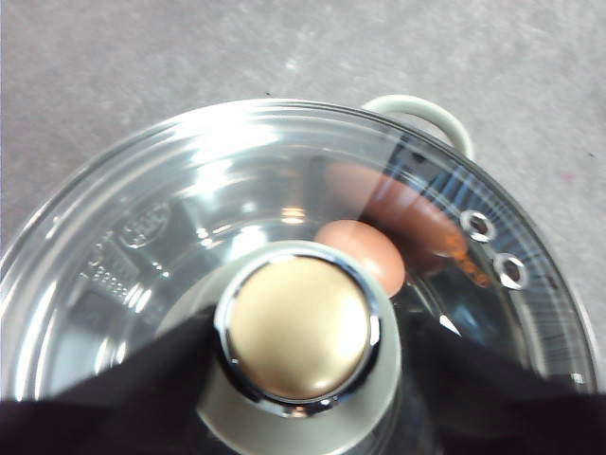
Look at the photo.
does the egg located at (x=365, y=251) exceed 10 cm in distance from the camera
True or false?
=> True.
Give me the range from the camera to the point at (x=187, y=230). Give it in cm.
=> 22.9 cm.
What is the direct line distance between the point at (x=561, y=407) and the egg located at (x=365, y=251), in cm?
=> 18.5 cm.
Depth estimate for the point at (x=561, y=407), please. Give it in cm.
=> 6.4 cm.
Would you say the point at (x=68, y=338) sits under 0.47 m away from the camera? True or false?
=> True.
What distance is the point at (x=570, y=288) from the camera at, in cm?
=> 18.6 cm.
